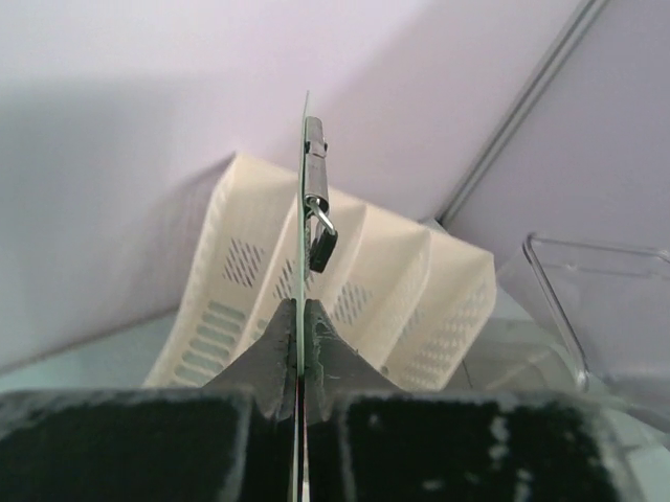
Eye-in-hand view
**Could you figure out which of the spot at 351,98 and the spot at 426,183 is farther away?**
spot at 426,183

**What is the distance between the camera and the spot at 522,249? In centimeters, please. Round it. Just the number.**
50

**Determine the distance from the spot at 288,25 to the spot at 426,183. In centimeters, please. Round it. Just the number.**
53

